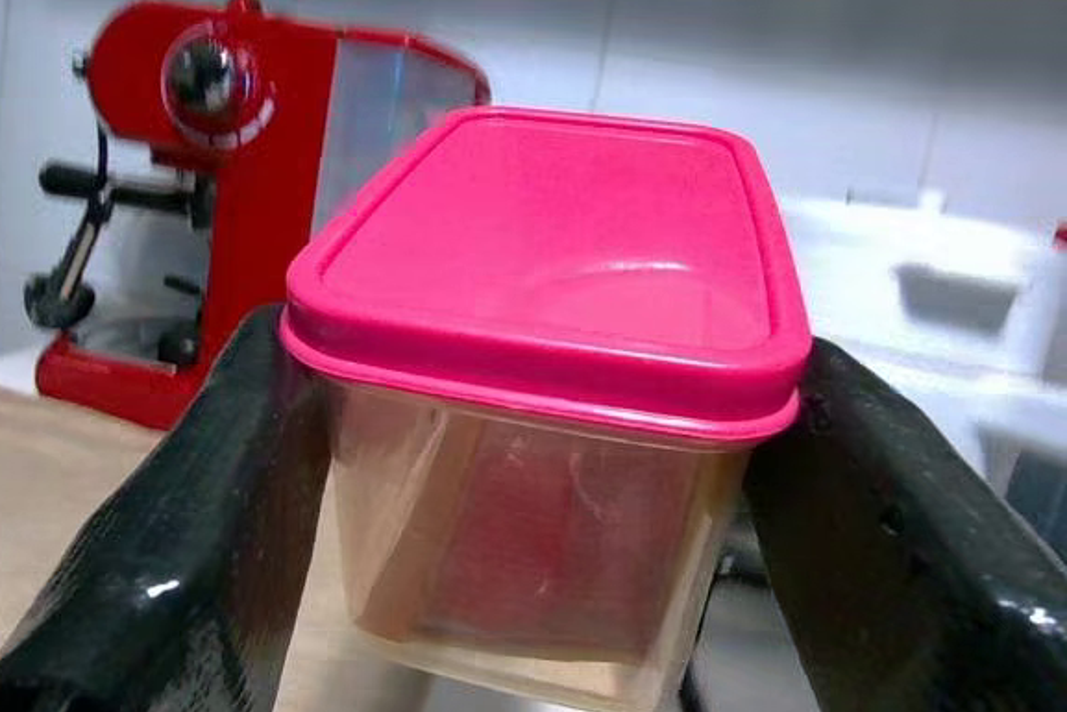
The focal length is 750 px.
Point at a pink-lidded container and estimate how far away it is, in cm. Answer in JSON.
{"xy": [551, 322], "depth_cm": 8.1}
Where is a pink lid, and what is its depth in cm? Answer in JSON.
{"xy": [542, 263], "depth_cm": 9.8}
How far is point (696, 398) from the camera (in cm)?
7.4
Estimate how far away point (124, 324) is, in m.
0.614
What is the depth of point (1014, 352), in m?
0.398
